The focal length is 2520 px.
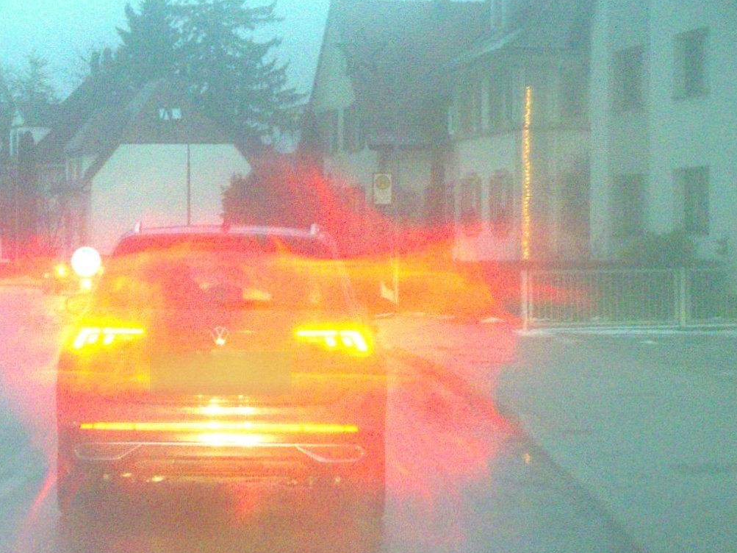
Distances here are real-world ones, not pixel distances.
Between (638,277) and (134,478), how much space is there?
36.9 m

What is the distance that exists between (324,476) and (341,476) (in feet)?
0.29

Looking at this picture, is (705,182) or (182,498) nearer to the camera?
(182,498)

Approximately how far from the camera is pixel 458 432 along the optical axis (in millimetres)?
12736

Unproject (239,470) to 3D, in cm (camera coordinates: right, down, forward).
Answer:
(-66, 98, 1276)

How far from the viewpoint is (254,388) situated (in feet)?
42.1

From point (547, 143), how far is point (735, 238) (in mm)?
15838

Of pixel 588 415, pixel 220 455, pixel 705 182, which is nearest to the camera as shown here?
pixel 220 455

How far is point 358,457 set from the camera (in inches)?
505

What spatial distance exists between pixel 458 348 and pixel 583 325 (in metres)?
30.5

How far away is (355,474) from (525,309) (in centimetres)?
3582

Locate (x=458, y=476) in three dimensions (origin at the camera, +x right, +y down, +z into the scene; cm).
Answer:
(46, 101, 1282)

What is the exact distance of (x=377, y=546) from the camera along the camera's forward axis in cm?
1253

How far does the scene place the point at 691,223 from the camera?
5322 centimetres

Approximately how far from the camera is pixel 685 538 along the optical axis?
1275 centimetres

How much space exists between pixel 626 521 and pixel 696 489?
5.22 ft

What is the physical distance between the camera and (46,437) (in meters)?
12.8

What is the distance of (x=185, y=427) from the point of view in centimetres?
1276

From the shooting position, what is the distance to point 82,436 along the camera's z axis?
12.7m

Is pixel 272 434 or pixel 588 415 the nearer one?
pixel 272 434

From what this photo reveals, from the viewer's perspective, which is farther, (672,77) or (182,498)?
(672,77)

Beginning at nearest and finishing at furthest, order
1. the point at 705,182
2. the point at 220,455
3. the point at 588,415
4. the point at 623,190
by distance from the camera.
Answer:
the point at 220,455 < the point at 588,415 < the point at 705,182 < the point at 623,190

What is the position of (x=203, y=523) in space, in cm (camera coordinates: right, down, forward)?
(-84, 125, 1276)
